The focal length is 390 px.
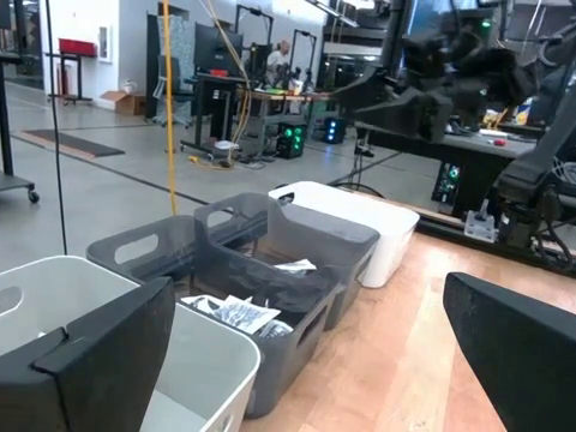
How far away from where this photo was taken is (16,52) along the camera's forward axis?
6.184ft

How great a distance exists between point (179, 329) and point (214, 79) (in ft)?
10.903

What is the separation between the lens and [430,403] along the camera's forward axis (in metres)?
0.321

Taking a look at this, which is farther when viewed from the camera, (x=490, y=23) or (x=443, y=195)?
(x=443, y=195)

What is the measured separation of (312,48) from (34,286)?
174.29 inches

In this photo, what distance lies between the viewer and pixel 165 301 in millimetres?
97

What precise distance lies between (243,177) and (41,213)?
1512 mm

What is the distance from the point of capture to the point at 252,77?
11.932 ft

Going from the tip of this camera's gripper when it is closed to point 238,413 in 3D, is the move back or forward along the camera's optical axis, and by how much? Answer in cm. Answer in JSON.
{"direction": "forward", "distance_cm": 10.0}

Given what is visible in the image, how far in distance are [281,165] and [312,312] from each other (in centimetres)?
346.7

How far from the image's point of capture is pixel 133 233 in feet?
1.198

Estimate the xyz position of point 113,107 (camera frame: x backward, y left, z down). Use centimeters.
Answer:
(-464.9, 213.8, -132.8)

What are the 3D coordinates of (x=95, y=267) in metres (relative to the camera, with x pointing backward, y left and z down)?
(-0.281, 0.143, 0.038)

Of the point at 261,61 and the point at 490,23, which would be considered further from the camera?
the point at 261,61

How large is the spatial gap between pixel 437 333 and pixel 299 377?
0.592ft

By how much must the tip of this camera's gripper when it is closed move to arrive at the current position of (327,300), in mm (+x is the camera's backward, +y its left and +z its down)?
(-207, -26, 49)

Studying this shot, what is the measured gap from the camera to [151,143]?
148.65 inches

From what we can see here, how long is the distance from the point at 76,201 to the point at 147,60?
9.177ft

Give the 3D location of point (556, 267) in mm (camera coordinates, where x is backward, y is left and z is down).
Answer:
(-649, -438, 84)

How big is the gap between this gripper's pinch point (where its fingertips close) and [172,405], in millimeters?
216

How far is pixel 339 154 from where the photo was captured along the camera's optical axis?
4.432 m

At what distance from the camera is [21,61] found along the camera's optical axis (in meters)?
1.898

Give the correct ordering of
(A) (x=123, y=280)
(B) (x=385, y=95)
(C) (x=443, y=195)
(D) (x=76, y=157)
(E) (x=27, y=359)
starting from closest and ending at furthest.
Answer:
(E) (x=27, y=359), (A) (x=123, y=280), (B) (x=385, y=95), (D) (x=76, y=157), (C) (x=443, y=195)

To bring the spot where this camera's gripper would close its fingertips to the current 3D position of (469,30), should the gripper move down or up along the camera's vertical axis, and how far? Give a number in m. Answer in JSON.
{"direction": "up", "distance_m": 0.255}

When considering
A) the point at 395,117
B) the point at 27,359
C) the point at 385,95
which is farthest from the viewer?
the point at 385,95

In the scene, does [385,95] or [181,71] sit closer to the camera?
[385,95]

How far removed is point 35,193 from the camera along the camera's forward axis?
2190mm
